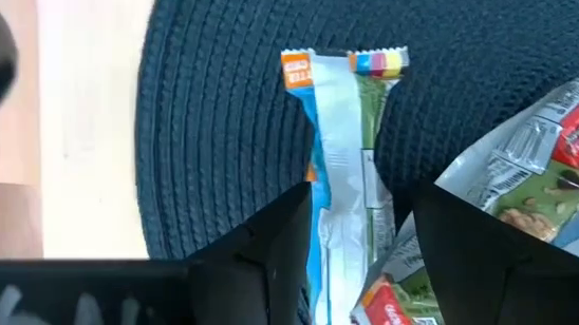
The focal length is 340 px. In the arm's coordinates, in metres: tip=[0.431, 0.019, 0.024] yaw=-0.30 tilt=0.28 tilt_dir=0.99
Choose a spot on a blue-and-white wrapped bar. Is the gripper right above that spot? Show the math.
Blue-and-white wrapped bar: at (341, 168)
Going straight down, the gripper lands at: (365, 197)
Error right in the image ~ -0.007 m
Error up in the image ~ 0.009 m
Image right, in the arm's axes = (cos(yaw), sin(yaw)) = (cos(-0.30), sin(-0.30)) = (0.955, -0.296)
Image up, in the arm's axes = (-sin(yaw), cos(yaw)) = (0.296, 0.955)
Move = error right * image right + error up * image up = -0.007 * (0.955, -0.296) + 0.009 * (0.296, 0.955) = (-0.004, 0.011) m
Target = tip + move = (0.431, 0.019) + (-0.004, 0.011) = (0.427, 0.030) m
Length of the move = sqrt((-0.004)**2 + 0.011**2) = 0.012 m
Lined up (within 0.02 m)? 0.012 < 0.02, so yes
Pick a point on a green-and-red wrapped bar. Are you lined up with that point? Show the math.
Green-and-red wrapped bar: at (564, 157)
Going straight down, the gripper lands at: (365, 197)
Error right in the image ~ 0.068 m
Error up in the image ~ 0.011 m
Image right, in the arm's axes = (cos(yaw), sin(yaw)) = (cos(-0.30), sin(-0.30)) = (0.955, -0.296)
Image up, in the arm's axes = (-sin(yaw), cos(yaw)) = (0.296, 0.955)
Move = error right * image right + error up * image up = 0.068 * (0.955, -0.296) + 0.011 * (0.296, 0.955) = (0.068, -0.010) m
Target = tip + move = (0.431, 0.019) + (0.068, -0.010) = (0.499, 0.009) m
Length of the move = sqrt(0.068**2 + (-0.010)**2) = 0.069 m
Lined up (within 0.02 m)? 0.069 >= 0.02, so no
